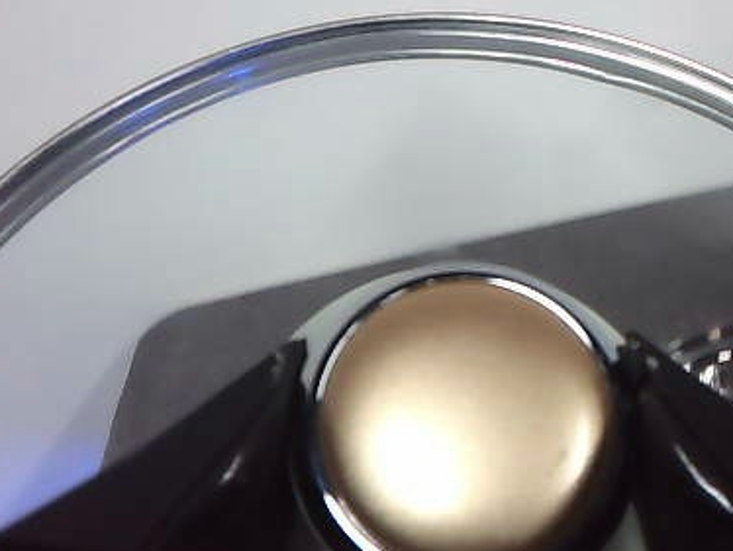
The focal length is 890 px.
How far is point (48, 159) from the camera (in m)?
0.188
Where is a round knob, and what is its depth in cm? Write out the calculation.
Pixel: (463, 428)
Opposite edges: (314, 432), (614, 432)
Size in the image = 614 - 314 = 300 px
True size ≈ 3.7 cm
Distance from the camera = focal length · true size / size in the image = 890 · 3.7 / 300 = 11.0 cm
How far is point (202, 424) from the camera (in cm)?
10.2
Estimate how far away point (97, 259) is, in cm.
88.8
